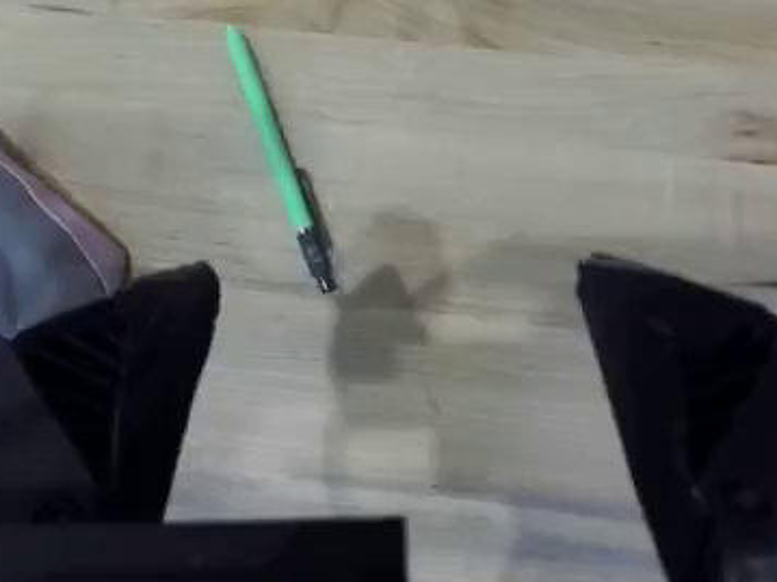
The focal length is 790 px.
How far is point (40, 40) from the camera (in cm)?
42.2
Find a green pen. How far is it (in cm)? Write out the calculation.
Location: (275, 159)
Edges: (231, 26), (332, 290)
Apparent size = sqrt((332 - 231)^2 + (290 - 26)^2) = 283 px
Real size: about 14.7 cm
Depth = focal length * real size / apparent size = 790 * 14.7 / 283 = 41.0 cm
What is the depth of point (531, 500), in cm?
38.5
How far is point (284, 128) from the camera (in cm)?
40.8
